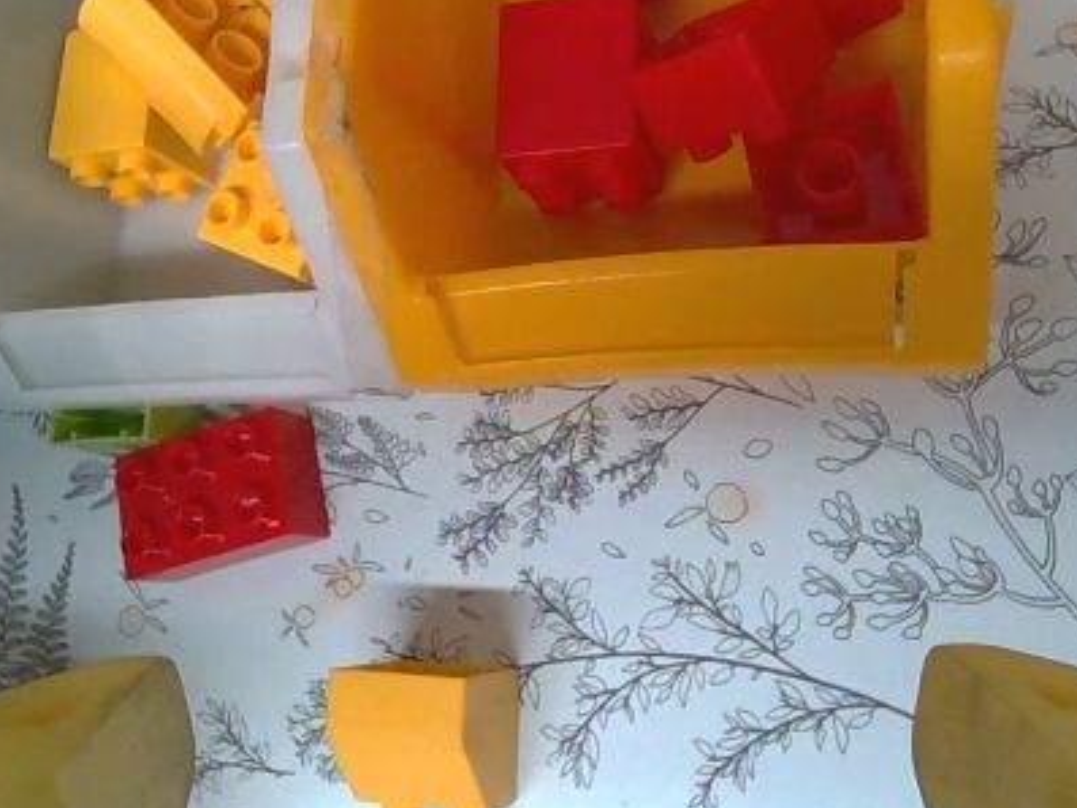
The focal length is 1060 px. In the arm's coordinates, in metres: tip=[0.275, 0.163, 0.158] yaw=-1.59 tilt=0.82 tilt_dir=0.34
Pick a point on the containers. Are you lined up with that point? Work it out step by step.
Containers: at (668, 313)
Spot straight below the gripper: (790, 663)
Error right in the image ≈ -0.011 m
Error up in the image ≈ 0.067 m
Image right, in the arm's axes = (cos(yaw), sin(yaw)) = (cos(-1.59), sin(-1.59)) = (-0.019, -1.000)
Image up, in the arm's axes = (-sin(yaw), cos(yaw)) = (1.000, -0.019)
Move = error right × image right + error up × image up = -0.011 × (-0.019, -1.000) + 0.067 × (1.000, -0.019) = (0.067, 0.010) m
Target = tip + move = (0.275, 0.163) + (0.067, 0.010) = (0.342, 0.173) m
Length of the move = √(0.067² + 0.010²) = 0.068 m
Lined up (within 0.02 m)? 0.068 ≥ 0.02, so no
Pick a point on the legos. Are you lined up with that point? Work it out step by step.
Legos: at (579, 98)
Spot straight below the gripper: (790, 663)
Error right in the image ≈ -0.029 m
Error up in the image ≈ 0.117 m
Image right, in the arm's axes = (cos(yaw), sin(yaw)) = (cos(-1.59), sin(-1.59)) = (-0.019, -1.000)
Image up, in the arm's axes = (-sin(yaw), cos(yaw)) = (1.000, -0.019)
Move = error right × image right + error up × image up = -0.029 × (-0.019, -1.000) + 0.117 × (1.000, -0.019) = (0.118, 0.027) m
Target = tip + move = (0.275, 0.163) + (0.118, 0.027) = (0.393, 0.190) m
Length of the move = √(0.118² + 0.027²) = 0.121 m
Lined up (within 0.02 m)? 0.121 ≥ 0.02, so no
